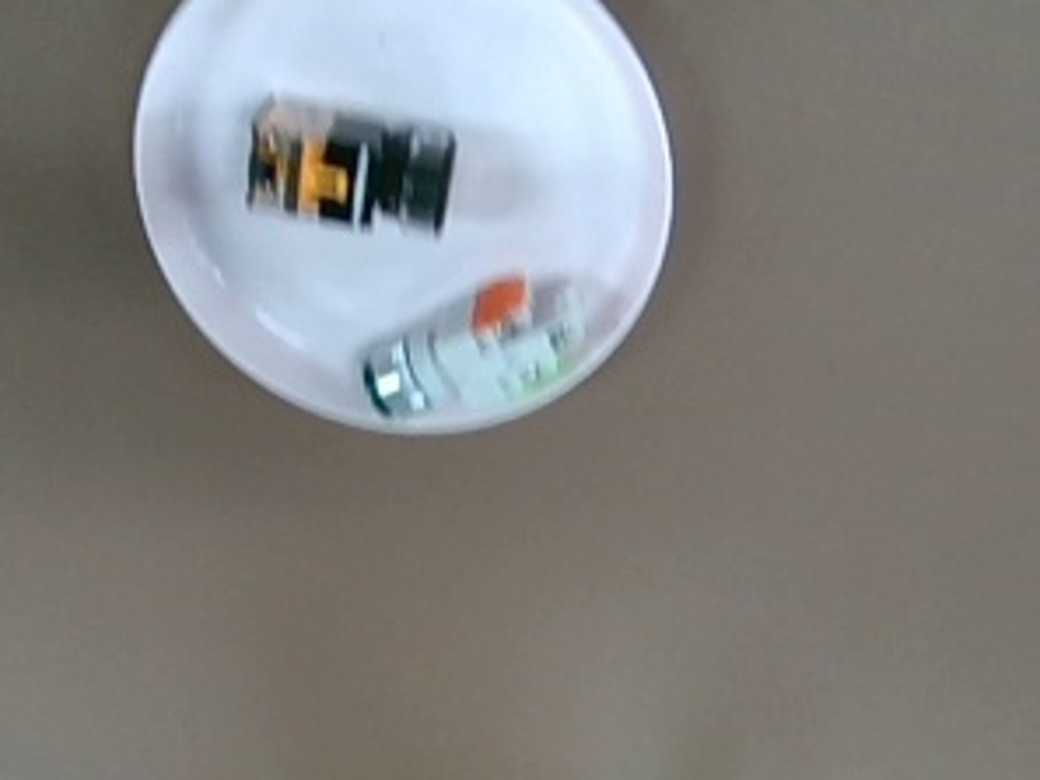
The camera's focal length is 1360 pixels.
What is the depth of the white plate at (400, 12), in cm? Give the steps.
Real size ≈ 18.4 cm
Opposite edges: (138, 169), (670, 169)
Apparent size = 670 - 138 = 532 px
Depth = focal length * real size / apparent size = 1360 * 18.4 / 532 = 47.0 cm
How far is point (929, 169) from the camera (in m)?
0.469
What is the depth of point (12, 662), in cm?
61.3
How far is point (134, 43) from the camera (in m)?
0.457
